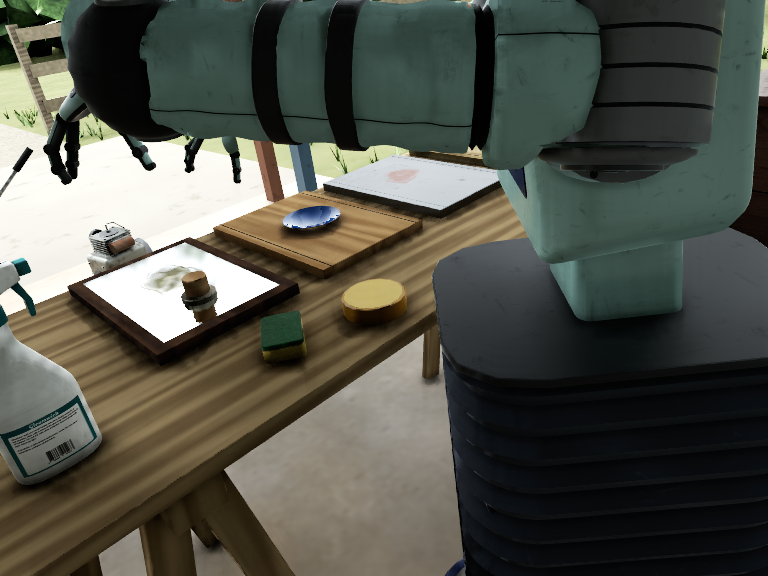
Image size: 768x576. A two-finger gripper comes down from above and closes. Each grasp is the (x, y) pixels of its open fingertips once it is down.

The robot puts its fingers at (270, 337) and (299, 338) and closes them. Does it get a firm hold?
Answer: No

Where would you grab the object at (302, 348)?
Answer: [[258, 346], [310, 335]]

